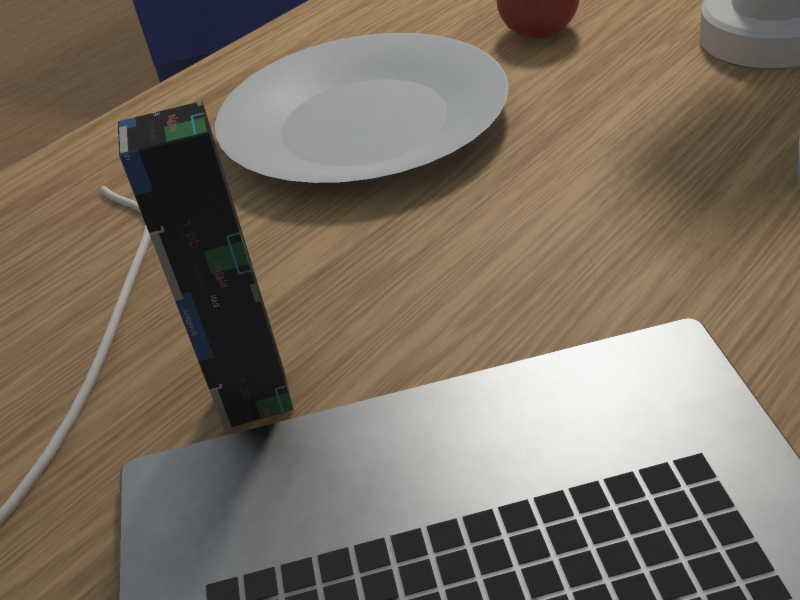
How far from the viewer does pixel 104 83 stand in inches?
115.10

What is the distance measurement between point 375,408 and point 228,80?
49.5 cm

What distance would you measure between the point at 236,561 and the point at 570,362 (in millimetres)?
221

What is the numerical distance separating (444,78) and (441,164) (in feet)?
0.426

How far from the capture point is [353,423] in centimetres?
53.4

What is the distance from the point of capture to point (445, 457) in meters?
0.506

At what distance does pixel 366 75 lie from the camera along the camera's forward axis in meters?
0.874

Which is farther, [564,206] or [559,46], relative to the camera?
[559,46]

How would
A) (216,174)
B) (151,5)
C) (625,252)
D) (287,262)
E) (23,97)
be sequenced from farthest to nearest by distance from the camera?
(23,97) > (151,5) > (287,262) > (625,252) > (216,174)

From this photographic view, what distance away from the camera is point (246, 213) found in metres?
0.735

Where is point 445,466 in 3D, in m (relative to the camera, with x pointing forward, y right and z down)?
(0.501, 0.025, 0.090)

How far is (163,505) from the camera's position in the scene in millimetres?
507

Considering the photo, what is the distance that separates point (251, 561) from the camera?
47.2 cm

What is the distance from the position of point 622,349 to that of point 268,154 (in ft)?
1.201

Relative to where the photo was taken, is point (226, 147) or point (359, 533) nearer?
point (359, 533)

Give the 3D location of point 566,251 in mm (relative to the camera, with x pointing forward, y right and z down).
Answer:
(645, 116, -34)

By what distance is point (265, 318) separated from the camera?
1.692 feet
